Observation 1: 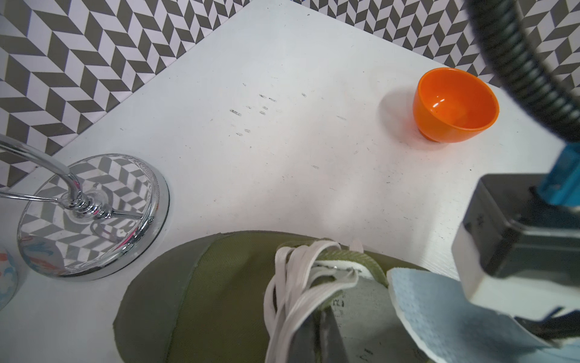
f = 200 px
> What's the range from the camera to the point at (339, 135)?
12.4 inches
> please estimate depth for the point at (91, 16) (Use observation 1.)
11.2 inches
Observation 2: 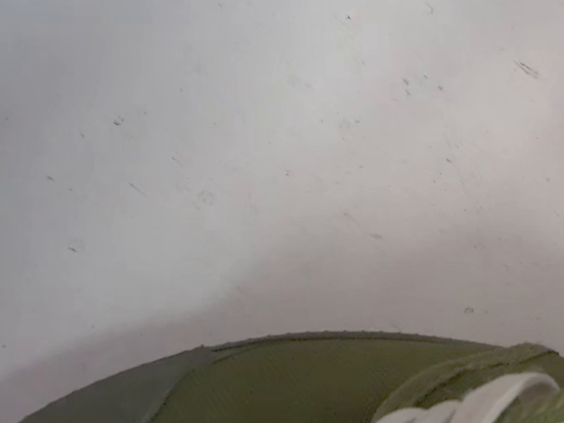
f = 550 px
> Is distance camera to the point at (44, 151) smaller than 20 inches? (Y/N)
Y
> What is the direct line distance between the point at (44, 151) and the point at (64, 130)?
0.3 inches
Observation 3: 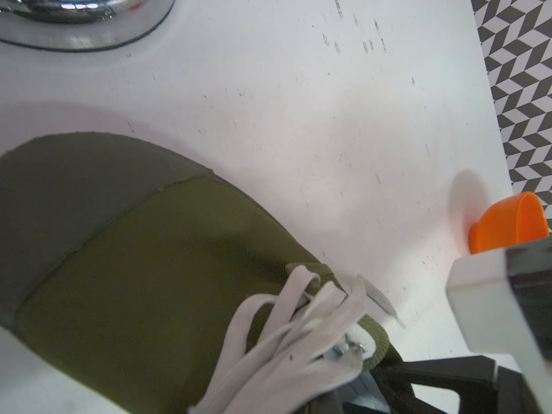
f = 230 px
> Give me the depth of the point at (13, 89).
4.9 inches
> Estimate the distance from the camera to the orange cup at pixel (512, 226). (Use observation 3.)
9.8 inches
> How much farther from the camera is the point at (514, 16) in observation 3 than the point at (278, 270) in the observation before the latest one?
7.7 inches
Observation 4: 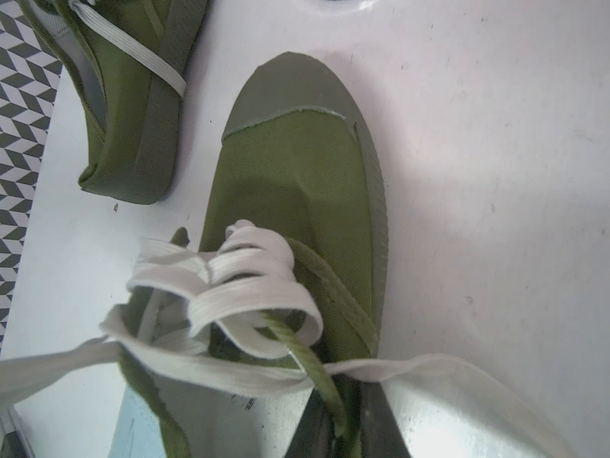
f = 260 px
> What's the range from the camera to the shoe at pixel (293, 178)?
4.9 inches
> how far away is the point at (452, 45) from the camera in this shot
4.9 inches
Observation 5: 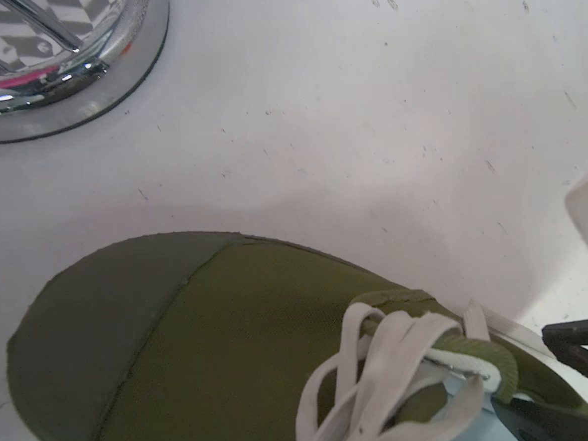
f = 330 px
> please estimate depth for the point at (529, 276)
7.7 inches
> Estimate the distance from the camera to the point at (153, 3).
7.9 inches
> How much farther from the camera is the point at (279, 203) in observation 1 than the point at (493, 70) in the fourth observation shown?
6.1 inches
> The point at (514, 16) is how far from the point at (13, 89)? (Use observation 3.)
26.0 inches
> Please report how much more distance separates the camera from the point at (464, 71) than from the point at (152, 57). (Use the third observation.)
9.1 inches
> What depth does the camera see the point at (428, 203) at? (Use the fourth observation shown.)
4.7 inches
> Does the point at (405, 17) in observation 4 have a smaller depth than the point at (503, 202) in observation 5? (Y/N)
Y
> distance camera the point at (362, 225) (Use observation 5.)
7.7 inches
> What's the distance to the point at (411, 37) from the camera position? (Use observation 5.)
9.1 inches
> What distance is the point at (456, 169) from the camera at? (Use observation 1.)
11.8 inches
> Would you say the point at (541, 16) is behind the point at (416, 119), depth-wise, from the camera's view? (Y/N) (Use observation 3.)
Y
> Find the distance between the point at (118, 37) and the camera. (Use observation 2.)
9.2 inches
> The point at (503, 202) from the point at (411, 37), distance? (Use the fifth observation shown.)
5.0 inches
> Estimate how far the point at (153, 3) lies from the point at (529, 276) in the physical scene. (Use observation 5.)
10.5 inches
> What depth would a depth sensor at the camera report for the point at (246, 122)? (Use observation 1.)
12.7 inches
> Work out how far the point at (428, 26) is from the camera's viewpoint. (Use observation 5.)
9.2 inches
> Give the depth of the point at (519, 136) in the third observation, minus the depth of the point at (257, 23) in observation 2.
7.0 inches
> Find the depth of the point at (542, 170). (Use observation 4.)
3.9 inches
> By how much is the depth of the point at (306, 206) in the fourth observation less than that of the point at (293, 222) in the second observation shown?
3.4 inches
